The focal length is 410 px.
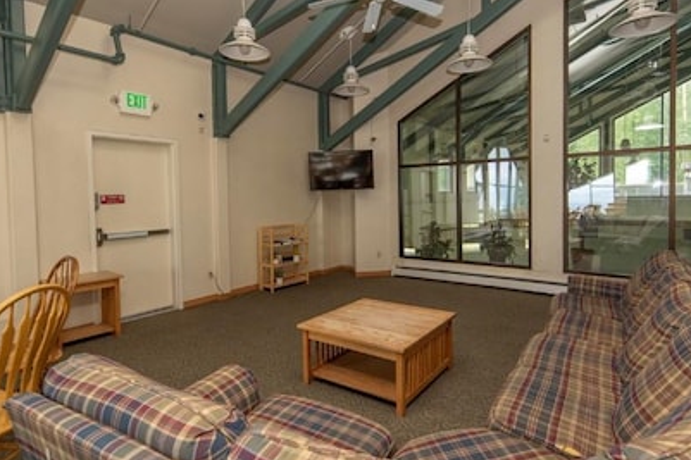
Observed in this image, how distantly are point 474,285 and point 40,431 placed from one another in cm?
538

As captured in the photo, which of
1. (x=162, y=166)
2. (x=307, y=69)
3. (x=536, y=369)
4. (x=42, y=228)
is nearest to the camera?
(x=536, y=369)

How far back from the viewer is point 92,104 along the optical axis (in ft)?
13.5

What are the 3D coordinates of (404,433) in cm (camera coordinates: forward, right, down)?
(234, 34, 114)

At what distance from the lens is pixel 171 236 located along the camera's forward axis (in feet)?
16.1

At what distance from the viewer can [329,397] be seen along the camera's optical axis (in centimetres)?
276

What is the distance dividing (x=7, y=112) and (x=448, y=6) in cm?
529

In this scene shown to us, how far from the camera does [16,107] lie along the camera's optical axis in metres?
3.55

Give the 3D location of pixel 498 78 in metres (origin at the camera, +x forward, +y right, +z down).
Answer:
(5.49, 2.16, -2.14)

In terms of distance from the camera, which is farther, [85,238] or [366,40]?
[366,40]

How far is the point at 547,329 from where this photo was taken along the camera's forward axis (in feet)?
8.51

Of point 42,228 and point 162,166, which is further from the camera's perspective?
point 162,166

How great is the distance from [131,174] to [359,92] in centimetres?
270

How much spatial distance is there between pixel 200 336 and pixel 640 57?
5678 millimetres

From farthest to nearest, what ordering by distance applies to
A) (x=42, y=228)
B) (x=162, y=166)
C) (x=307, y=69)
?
1. (x=307, y=69)
2. (x=162, y=166)
3. (x=42, y=228)

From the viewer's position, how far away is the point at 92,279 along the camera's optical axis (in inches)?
154

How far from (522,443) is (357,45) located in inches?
219

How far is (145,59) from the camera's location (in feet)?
14.7

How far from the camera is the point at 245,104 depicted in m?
4.97

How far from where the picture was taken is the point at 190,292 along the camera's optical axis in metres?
5.12

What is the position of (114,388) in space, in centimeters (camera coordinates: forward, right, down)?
(118, -64, 44)

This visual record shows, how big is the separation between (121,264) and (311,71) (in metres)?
3.66
